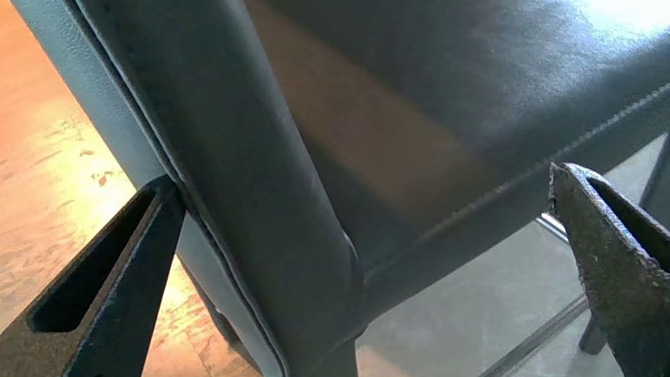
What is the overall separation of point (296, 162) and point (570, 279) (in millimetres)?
743

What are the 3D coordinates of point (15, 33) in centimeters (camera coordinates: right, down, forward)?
(-107.0, -52.0, 161.3)

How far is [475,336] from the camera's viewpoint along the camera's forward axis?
2.393ft

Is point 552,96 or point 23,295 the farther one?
point 23,295

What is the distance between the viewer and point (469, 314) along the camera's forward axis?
753 millimetres

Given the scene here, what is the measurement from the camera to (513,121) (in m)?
0.225

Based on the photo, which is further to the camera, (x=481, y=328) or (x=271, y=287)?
(x=481, y=328)

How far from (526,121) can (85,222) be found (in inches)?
39.65

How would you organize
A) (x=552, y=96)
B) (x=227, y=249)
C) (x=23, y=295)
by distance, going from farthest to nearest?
(x=23, y=295) > (x=552, y=96) > (x=227, y=249)

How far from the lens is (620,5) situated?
10.84 inches

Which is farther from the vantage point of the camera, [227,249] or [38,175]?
[38,175]

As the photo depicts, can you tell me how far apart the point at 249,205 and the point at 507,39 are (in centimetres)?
18.7

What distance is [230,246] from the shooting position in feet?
0.520

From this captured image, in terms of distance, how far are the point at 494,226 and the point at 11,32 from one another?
74.92 inches

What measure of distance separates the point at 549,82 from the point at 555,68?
0.012m

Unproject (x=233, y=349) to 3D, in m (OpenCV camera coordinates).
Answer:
(-0.163, 0.260, 0.775)

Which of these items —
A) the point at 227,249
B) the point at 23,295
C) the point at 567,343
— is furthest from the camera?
the point at 23,295

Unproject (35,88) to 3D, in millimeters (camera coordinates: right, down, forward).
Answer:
(-857, -285, 1378)

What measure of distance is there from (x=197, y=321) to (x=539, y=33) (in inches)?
28.24

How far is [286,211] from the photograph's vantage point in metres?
0.163

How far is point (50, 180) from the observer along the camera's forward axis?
43.87 inches

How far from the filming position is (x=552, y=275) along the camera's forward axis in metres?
0.777

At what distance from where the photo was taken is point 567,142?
22.0cm
